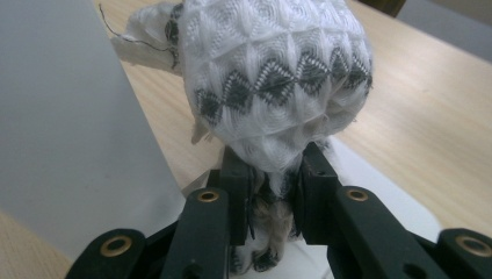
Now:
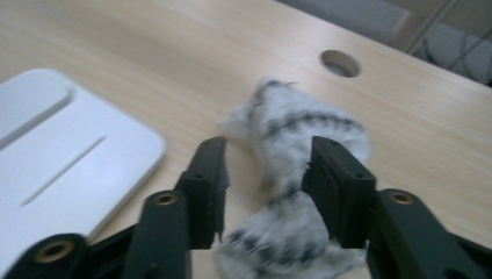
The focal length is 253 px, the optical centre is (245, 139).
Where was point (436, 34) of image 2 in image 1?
out of view
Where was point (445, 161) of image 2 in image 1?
out of view
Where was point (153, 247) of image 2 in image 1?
on the gripper
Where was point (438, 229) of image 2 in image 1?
on the gripper
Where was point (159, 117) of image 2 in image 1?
hidden
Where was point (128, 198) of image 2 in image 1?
out of view
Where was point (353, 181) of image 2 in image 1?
on the gripper
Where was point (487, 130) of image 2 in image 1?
out of view
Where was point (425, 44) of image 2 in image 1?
out of view
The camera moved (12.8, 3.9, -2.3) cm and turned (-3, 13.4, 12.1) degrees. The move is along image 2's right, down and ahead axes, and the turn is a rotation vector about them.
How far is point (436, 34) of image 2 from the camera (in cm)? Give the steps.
Match in image 1: out of view, so can't triangulate
Depth by eye ≈ 176.3 cm
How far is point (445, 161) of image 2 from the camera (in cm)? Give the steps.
Match in image 1: out of view, so can't triangulate
Depth by eye ≈ 23.1 cm
